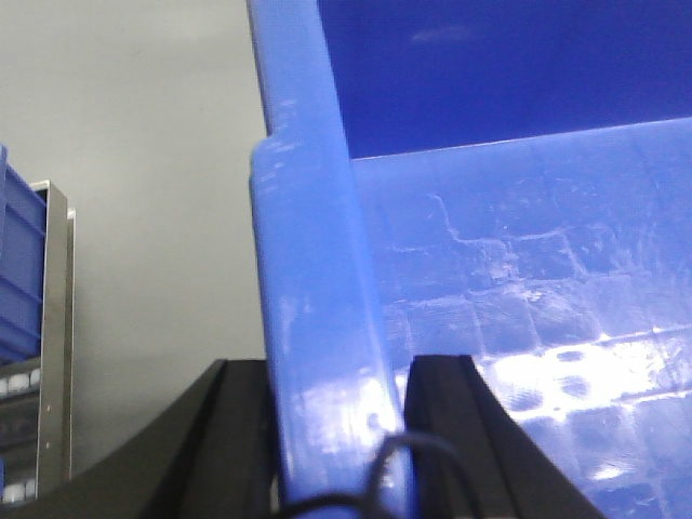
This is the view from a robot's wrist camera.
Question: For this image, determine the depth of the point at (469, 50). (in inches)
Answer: 9.8

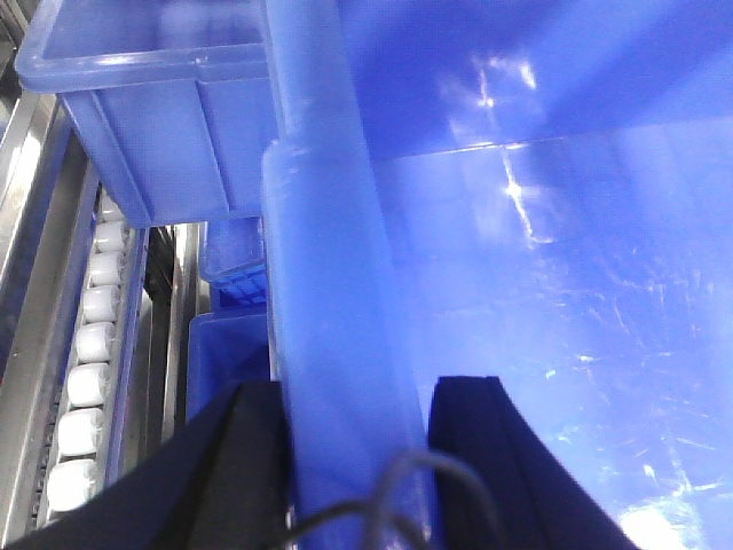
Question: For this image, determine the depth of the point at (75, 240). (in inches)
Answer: 20.4

